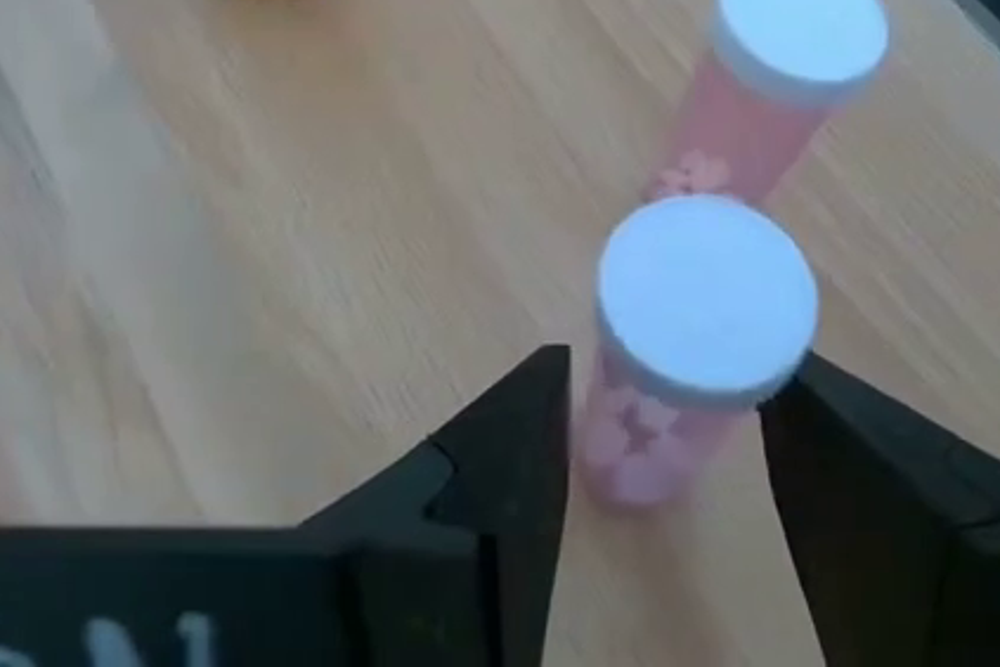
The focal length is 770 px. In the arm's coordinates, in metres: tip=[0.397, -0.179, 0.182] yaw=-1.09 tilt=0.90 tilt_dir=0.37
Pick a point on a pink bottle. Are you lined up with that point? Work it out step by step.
Pink bottle: at (686, 360)
Going straight down, the gripper lands at: (671, 374)
Gap right in the picture ≈ -0.004 m
Gap up in the picture ≈ -0.007 m
Picture right, in the arm's axes = (cos(yaw), sin(yaw)) = (cos(-1.09), sin(-1.09)) = (0.462, -0.887)
Picture up, in the arm's axes = (-sin(yaw), cos(yaw)) = (0.887, 0.462)
Move = gap right · picture right + gap up · picture up = -0.004 · (0.462, -0.887) + (-0.007) · (0.887, 0.462) = (-0.008, 0.000) m
Goal = tip + move = (0.397, -0.179) + (-0.008, 0.000) = (0.389, -0.179) m
Distance to move = √((-0.008)² + 0.000²) = 0.008 m
Lined up (within 0.02 m)? 0.008 < 0.02, so yes
